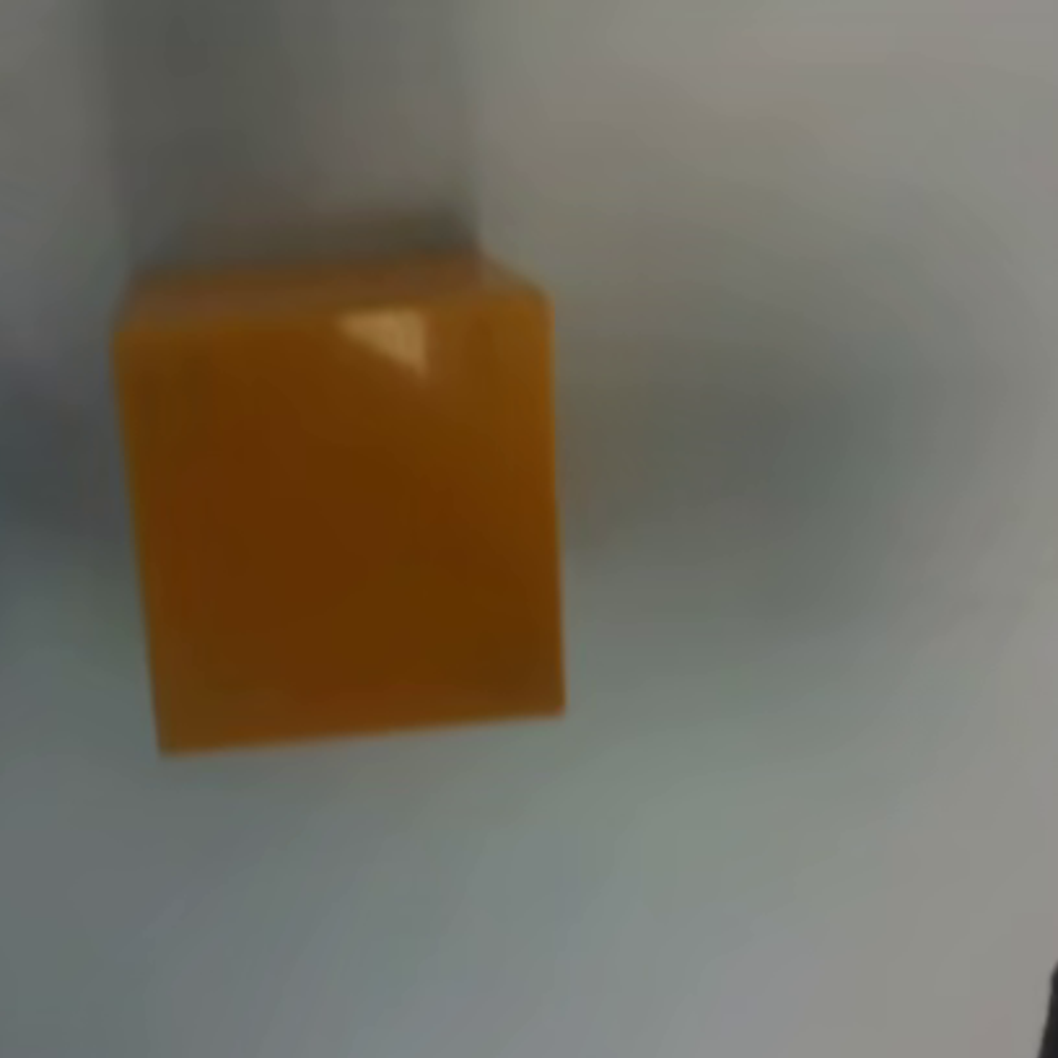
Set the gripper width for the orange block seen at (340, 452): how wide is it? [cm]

4 cm

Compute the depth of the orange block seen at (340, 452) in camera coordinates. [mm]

145 mm

